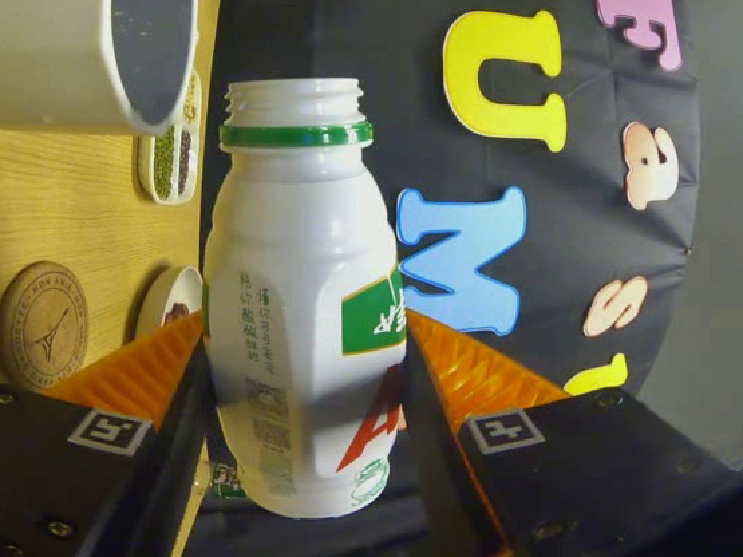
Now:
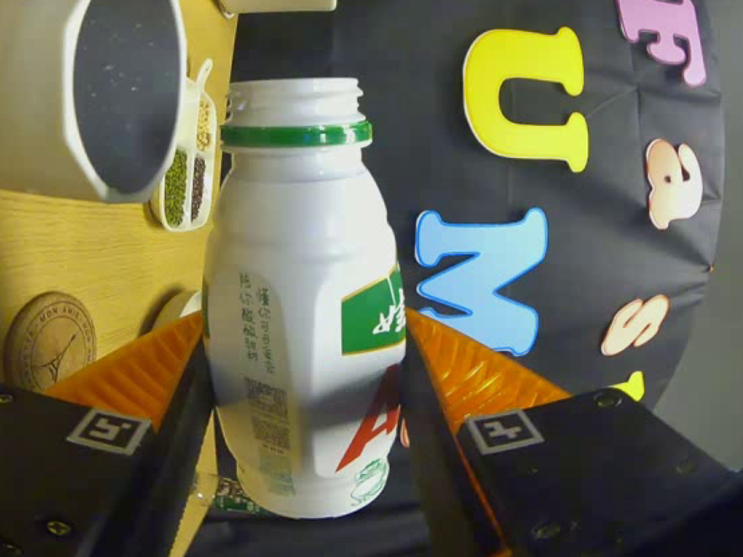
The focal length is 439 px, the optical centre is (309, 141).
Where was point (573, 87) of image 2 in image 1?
[551, 69]
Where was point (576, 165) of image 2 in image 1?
[554, 145]
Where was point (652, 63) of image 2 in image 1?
[628, 48]
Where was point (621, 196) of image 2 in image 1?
[599, 176]
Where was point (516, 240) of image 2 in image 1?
[495, 218]
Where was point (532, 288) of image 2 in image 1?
[512, 267]
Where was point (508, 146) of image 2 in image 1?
[487, 125]
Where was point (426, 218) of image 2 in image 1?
[407, 196]
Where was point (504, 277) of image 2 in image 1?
[484, 256]
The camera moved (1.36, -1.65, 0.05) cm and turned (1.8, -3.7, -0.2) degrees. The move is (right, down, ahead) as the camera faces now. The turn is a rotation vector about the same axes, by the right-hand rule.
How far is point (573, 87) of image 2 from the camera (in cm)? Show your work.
Match in image 1: (551, 69)
Lens distortion: too large to triangulate
Depth ≈ 67.3 cm
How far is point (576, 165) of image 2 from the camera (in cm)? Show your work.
Match in image 1: (554, 145)
Lens distortion: too large to triangulate
Depth ≈ 65.9 cm
